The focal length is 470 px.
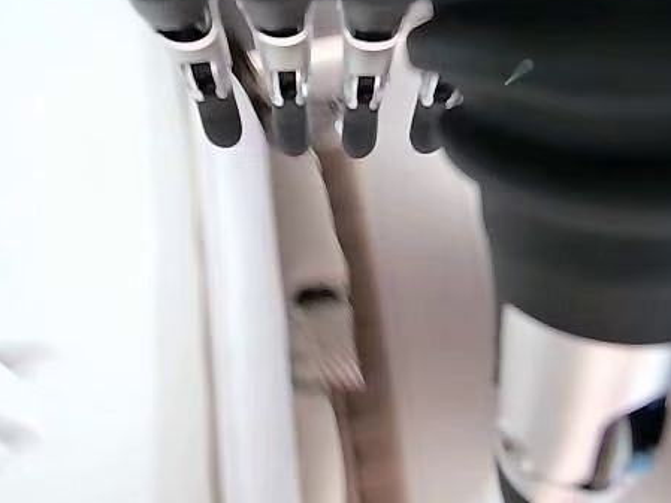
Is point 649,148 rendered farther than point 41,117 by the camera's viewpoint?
No

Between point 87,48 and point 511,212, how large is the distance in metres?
0.814

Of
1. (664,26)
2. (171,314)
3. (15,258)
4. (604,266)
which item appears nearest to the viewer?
(664,26)

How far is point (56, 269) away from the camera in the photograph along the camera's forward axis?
1.840 feet

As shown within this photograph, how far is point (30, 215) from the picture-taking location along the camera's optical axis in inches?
21.29

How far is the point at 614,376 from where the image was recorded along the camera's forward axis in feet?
0.272

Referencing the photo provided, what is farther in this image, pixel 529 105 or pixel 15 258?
pixel 15 258

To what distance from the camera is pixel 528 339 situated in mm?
90

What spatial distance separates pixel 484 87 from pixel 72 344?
618 millimetres

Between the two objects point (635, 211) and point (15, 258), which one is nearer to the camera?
point (635, 211)

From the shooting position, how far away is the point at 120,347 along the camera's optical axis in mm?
659

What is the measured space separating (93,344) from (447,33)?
2.125ft

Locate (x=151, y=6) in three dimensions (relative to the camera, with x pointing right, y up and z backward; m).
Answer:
(-0.033, 0.044, -0.090)

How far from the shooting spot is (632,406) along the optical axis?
0.317 ft

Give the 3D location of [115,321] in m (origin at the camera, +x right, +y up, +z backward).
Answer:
(-0.310, -0.100, -0.657)

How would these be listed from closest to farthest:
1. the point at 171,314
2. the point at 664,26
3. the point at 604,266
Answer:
1. the point at 664,26
2. the point at 604,266
3. the point at 171,314

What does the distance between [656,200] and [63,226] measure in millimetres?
653

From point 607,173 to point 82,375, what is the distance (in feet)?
2.097

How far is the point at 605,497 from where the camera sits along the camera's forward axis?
142 mm

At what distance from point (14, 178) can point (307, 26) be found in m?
0.493

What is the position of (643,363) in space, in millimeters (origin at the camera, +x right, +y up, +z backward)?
(54, -20, -79)

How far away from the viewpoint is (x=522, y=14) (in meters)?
0.060

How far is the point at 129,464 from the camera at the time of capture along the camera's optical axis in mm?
632
